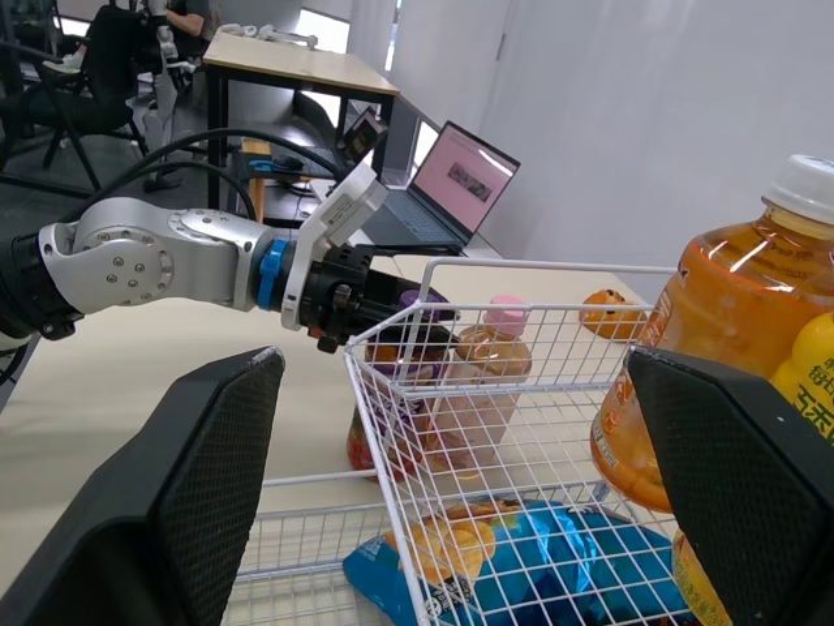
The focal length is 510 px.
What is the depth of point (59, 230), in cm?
31.8
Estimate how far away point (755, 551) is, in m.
0.067
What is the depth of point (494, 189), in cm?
116.9
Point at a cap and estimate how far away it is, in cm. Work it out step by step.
Position in the image: (800, 189)
Endpoints: (797, 213), (815, 158)
Apparent size = sqrt((815 - 797)**2 + (213 - 158)**2) = 58 px
True size ~ 2.2 cm
Depth = focal length * true size / apparent size = 510 * 2.2 / 58 = 19.3 cm
